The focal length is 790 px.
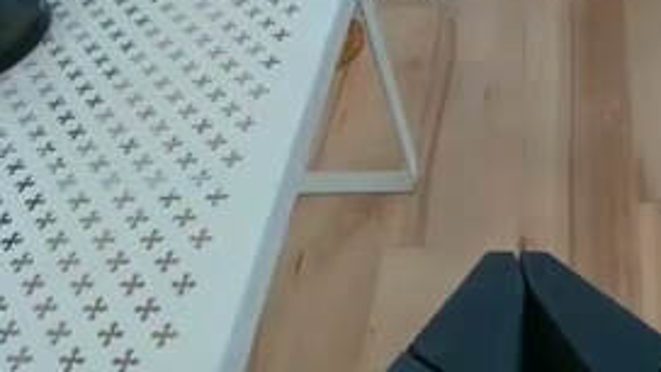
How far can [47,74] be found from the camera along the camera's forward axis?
1.093ft

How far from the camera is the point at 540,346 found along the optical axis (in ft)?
0.277

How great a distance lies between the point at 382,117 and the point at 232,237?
276 mm

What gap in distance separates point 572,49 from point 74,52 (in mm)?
316

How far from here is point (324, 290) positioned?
429mm

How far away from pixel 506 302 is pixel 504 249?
1.106 feet

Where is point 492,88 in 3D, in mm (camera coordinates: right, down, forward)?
(106, -63, 502)

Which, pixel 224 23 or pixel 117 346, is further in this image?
pixel 224 23

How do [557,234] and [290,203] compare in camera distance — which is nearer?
[290,203]

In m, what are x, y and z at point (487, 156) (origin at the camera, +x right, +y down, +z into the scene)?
(0.094, -0.017, 0.462)

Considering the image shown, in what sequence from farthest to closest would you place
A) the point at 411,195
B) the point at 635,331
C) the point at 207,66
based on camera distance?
1. the point at 411,195
2. the point at 207,66
3. the point at 635,331

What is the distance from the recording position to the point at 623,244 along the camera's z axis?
1.297 feet

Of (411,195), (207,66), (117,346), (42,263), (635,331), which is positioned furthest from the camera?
(411,195)

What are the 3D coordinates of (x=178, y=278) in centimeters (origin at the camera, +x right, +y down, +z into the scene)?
(-4.3, 2.7, 24.1)

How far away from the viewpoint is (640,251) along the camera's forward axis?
1.276ft

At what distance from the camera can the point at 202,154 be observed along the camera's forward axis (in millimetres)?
275

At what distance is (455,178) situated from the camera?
0.459 meters

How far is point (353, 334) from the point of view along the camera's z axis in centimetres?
40.6

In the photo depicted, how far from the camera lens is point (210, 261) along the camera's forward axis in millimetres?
242

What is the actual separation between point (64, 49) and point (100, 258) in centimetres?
12.6

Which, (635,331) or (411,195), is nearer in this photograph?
(635,331)

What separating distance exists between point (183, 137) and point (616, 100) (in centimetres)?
29.2

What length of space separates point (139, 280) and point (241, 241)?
31 millimetres
